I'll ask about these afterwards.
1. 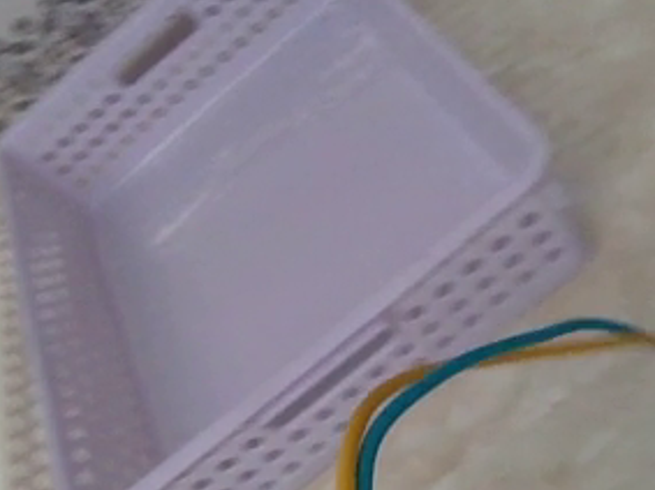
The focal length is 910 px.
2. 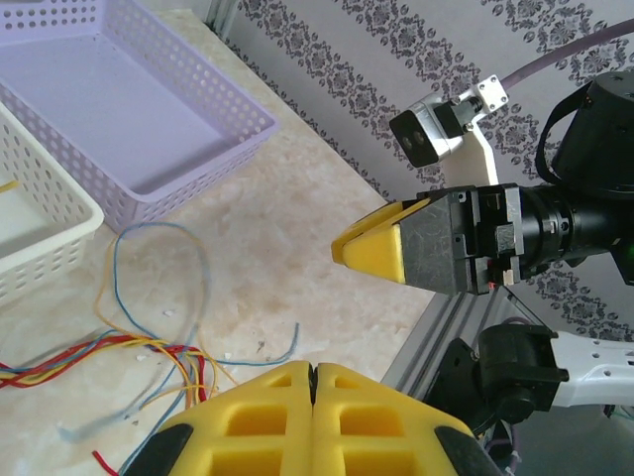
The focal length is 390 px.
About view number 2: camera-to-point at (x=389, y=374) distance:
18.8 inches
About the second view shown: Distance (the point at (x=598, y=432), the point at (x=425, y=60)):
25.6 inches
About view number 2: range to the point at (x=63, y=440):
11.5 inches
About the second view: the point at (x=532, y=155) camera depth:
23.9 inches
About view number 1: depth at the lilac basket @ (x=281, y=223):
21.0 inches
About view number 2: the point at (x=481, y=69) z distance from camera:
23.5 inches
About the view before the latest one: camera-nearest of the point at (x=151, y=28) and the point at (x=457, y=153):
the point at (x=457, y=153)
